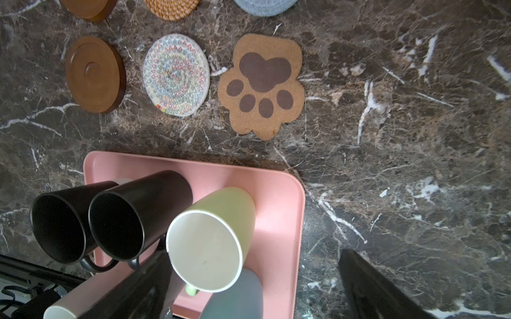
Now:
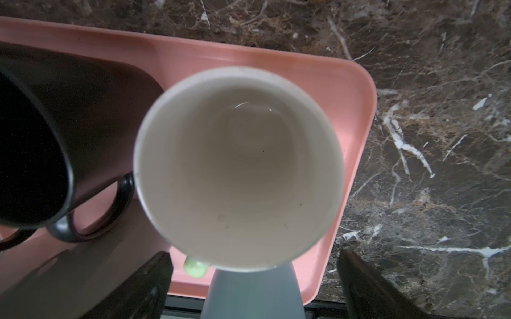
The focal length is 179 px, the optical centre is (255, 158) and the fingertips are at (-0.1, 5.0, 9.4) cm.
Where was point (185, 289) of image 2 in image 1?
[186, 313]
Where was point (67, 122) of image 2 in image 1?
[145, 211]
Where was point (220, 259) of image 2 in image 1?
[204, 284]
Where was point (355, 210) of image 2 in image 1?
[312, 264]
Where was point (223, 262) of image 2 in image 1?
[207, 286]
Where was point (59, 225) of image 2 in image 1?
[133, 260]
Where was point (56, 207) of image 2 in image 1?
[135, 252]
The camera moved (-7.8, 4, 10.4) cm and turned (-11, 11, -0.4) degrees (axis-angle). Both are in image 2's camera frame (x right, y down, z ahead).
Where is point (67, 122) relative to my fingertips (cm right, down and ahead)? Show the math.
Same point in image 1: (145, 211)
Lens distortion: small, but non-square pixels can throw off triangulation
Estimated depth ~ 7.6 cm
Right of the camera = (x - centre x) * depth / focal length = (67 - 255) * 7.6 / 179 = -8.0 cm
Down from the camera = (y - centre y) * depth / focal length = (122 - 158) * 7.6 / 179 = -1.5 cm
Offset = (right, down, depth) - fingertips = (-8.0, -1.5, 7.6) - (-0.1, 5.0, 9.4) = (-7.9, -6.5, -1.8) cm
Is that point where the fingertips would close? no
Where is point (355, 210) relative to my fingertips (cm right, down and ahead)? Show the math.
Same point in image 1: (312, 264)
Lens distortion: small
With the camera's turn undone = (312, 264) rotated by (11, -11, 0.4) degrees = (272, 219)
Disparity in x = 272 - 355 = -83 px
Pixels from centre = 272 - 255 = 17 px
Depth = (focal length * move right - pixels from centre * move ahead) / disparity = (179 * (-7.8) - 17 * 10.4) / (-83) = (-1396.2 - 176.8) / (-83) = -1573 / (-83) = 19.0 cm
Right of the camera ~ 10.6 cm
Down from the camera ~ 5.1 cm
Offset = (right, down, depth) - fingertips = (10.6, 5.1, 19.0) - (-0.1, 5.0, 9.4) = (10.7, 0.1, 9.6) cm
Is that point where the fingertips would close? no
